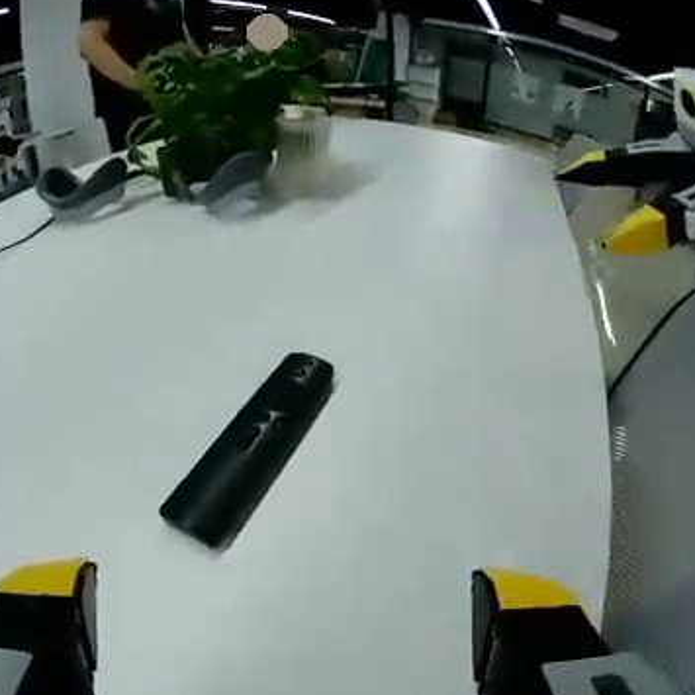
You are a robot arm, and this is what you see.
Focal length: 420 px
Input: Does the black remote measure less than 2 inches from side to side? Reply YES or NO.
Output: YES.
Input: What's the depth of the leafy green plant in this frame? Answer in inches. Round it. Reply in plain English.
Output: It's 20 inches away.
